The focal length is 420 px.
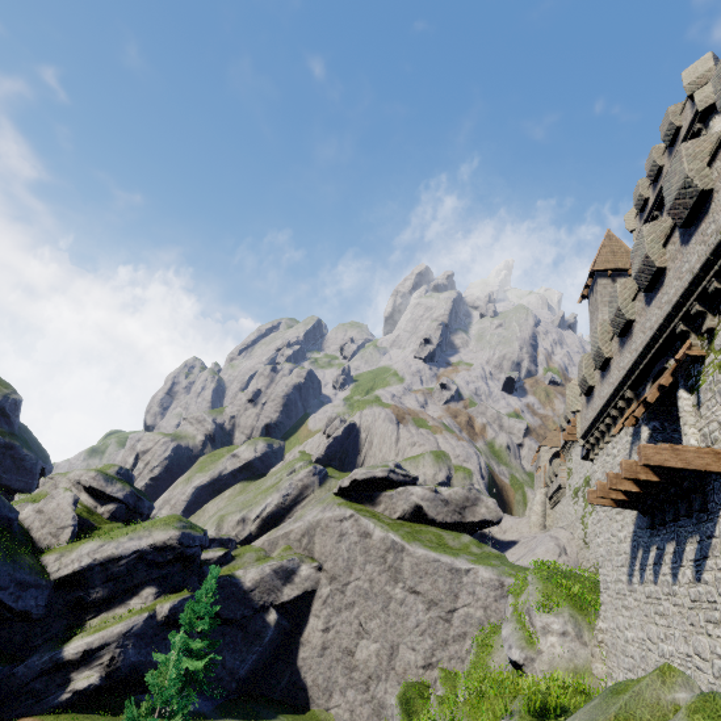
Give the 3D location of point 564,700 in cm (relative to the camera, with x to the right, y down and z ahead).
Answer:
(773, 1303, 1603)

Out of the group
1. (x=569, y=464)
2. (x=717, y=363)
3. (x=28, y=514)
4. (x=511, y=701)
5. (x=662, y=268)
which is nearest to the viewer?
(x=717, y=363)

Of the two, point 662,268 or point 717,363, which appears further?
point 662,268

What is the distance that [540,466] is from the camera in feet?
197

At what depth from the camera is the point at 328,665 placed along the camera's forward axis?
38449 millimetres

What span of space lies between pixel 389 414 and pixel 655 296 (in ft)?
213

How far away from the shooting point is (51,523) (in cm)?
3358

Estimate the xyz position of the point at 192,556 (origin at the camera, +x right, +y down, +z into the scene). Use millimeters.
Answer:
(-14341, 16691, 34569)

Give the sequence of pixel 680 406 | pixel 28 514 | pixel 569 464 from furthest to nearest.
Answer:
1. pixel 569 464
2. pixel 28 514
3. pixel 680 406

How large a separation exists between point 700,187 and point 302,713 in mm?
46005

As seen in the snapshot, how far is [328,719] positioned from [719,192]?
1770 inches

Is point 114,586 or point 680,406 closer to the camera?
point 680,406

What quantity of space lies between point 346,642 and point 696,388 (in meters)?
38.3

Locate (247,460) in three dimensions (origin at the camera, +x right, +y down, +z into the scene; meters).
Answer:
(-20.32, 18.00, 73.60)

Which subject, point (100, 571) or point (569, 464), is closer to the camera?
point (100, 571)

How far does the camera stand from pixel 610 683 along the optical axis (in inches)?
691

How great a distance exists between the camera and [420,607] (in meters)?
35.8

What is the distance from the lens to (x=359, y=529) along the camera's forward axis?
4288 centimetres

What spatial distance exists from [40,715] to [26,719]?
745 mm

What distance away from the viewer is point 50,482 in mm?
41916

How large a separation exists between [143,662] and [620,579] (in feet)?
107

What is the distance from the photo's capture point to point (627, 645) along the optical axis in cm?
1609

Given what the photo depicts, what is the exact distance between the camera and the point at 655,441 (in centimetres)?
1517
